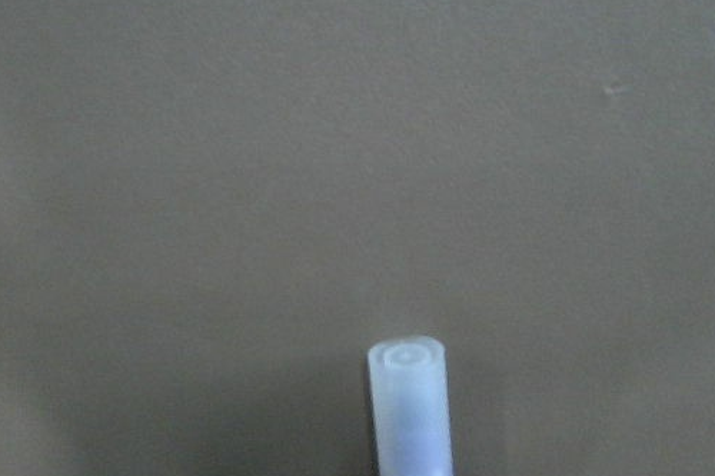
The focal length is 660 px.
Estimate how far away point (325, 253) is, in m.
0.138
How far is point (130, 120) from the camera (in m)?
0.132
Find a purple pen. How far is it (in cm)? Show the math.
Pixel: (408, 378)
Edge pixels: (376, 439), (447, 432)
Apparent size = sqrt((447 - 376)^2 + (439 - 432)^2) = 71 px
Physical size: about 1.5 cm
Depth = focal length * physical size / apparent size = 660 * 1.5 / 71 = 13.9 cm
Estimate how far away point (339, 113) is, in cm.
13.2
